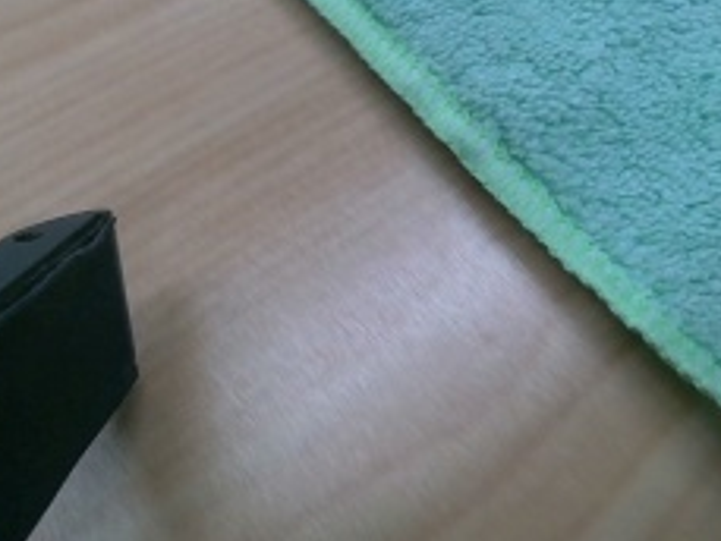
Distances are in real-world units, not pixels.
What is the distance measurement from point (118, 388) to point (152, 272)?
0.022 m

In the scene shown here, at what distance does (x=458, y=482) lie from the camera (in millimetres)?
92

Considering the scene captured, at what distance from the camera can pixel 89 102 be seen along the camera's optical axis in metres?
0.118

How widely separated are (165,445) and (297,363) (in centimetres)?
2.1

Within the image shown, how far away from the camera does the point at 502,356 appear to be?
9.7 cm

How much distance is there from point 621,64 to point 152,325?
80mm

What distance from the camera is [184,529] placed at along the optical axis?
9.4 centimetres

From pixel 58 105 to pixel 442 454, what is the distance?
86 mm

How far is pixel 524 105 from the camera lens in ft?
0.320

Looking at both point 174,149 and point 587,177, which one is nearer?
point 587,177

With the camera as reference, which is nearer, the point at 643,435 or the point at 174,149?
the point at 643,435

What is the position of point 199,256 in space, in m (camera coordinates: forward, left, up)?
(0.107, 0.024, 0.002)

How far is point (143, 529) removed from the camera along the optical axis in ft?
0.309

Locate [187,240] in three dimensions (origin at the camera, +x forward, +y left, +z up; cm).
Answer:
(10.8, 2.6, 0.5)

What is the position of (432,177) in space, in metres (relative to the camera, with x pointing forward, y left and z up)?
(0.108, -0.012, 0.015)

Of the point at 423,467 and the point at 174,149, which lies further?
the point at 174,149

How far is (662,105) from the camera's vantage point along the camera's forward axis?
9.5cm

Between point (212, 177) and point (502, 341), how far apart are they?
5.2cm

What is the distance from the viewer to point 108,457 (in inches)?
3.86

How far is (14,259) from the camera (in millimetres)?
73
